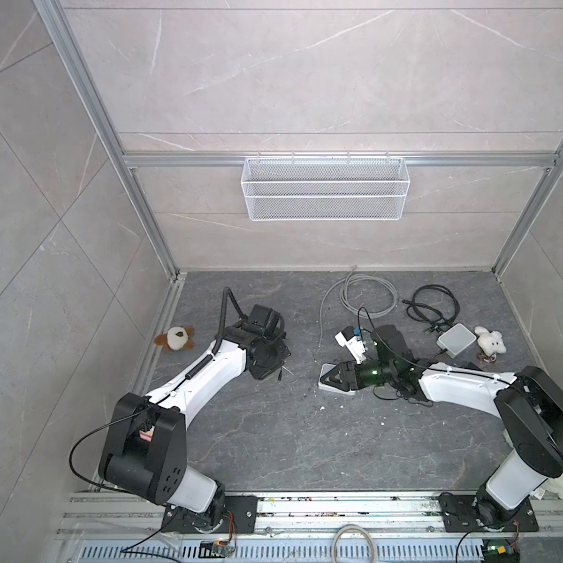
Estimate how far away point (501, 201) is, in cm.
106.6
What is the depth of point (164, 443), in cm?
43.0
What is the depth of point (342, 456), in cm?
83.1
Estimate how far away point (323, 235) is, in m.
1.16
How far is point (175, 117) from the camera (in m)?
0.87
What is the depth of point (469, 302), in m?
1.15
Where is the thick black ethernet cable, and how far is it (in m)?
(434, 304), 1.131 m
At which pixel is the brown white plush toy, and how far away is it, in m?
(177, 338), 1.014 m
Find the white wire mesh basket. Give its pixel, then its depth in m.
(263, 180), 0.941 m
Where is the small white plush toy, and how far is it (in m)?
(491, 342), 1.002 m
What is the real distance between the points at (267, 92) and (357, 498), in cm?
97.5
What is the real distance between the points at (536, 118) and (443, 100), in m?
0.26
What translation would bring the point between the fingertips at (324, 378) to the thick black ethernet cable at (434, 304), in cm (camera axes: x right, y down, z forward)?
36.7, -17.9, 28.5
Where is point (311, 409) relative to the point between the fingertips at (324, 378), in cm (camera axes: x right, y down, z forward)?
-3.4, 9.5, 6.1
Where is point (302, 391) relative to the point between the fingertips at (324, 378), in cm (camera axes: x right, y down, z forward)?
-5.9, 5.5, 9.2
